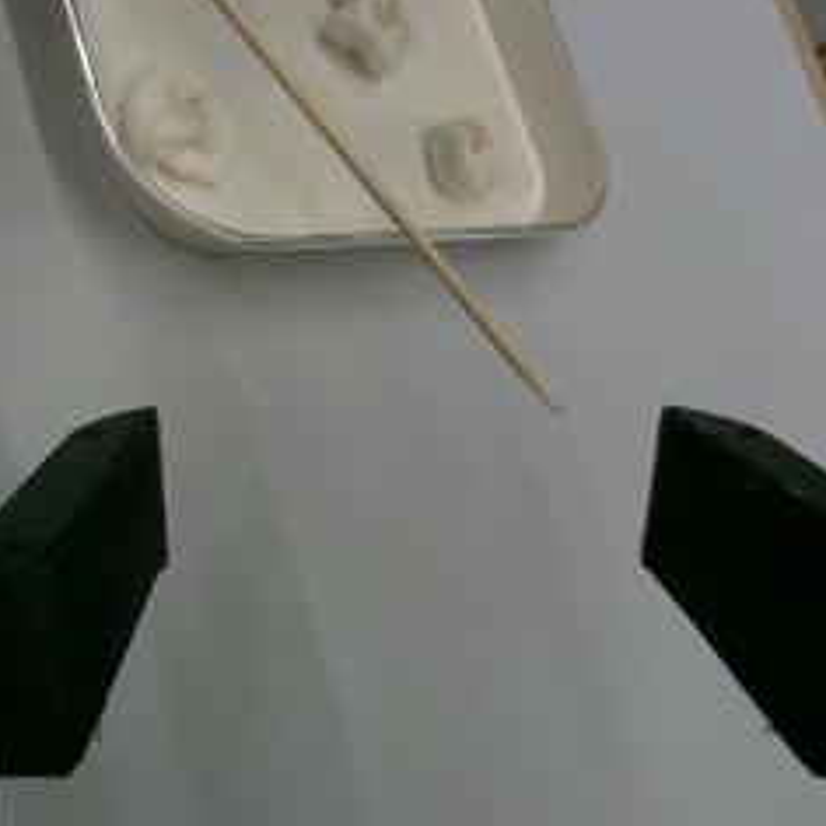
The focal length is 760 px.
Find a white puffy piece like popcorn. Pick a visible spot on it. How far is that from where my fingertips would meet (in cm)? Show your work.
Where the fingertips would meet: at (398, 449), depth ≈ 11.2 cm
White puffy piece like popcorn: at (176, 120), depth ≈ 15.2 cm
Ahead = object depth − fingertip depth = 15.2 − 11.2 = 4.0 cm
Right of the fingertips ≈ -4.1 cm
Down from the fingertips ≈ -6.4 cm
Distance = √(ahead² + right² + down²) = √(4.0² + (-4.1)² + (-6.4)²) = 8.6 cm
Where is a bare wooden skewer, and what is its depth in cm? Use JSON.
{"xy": [341, 141], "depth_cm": 17.0}
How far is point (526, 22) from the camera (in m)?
0.230
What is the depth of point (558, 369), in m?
0.212
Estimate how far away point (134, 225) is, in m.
0.154
